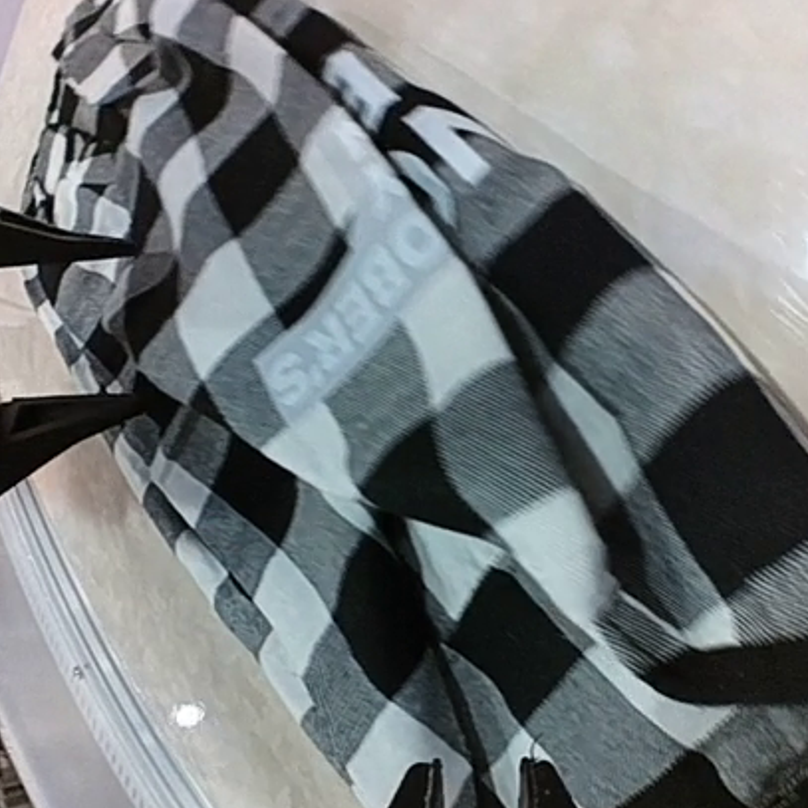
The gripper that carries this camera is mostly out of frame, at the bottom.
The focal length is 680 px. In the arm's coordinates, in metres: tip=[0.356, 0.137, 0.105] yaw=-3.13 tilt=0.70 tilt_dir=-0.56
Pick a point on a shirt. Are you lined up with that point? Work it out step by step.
Shirt: at (489, 445)
Spot straight below the gripper: (641, 655)
Offset right in the picture ≈ -0.039 m
Offset up in the picture ≈ 0.046 m
Picture right, in the arm's axes = (cos(yaw), sin(yaw)) = (cos(-3.13), sin(-3.13)) = (-1.000, -0.012)
Picture up, in the arm's axes = (-sin(yaw), cos(yaw)) = (0.012, -1.000)
Move = offset right * picture right + offset up * picture up = -0.039 * (-1.000, -0.012) + 0.046 * (0.012, -1.000) = (0.040, -0.046) m
New position = tip + move = (0.356, 0.137) + (0.040, -0.046) = (0.396, 0.091) m
Length of the move = sqrt(0.040^2 + (-0.046)^2) = 0.061 m
Lined up (within 0.02 m)? 0.061 >= 0.02, so no
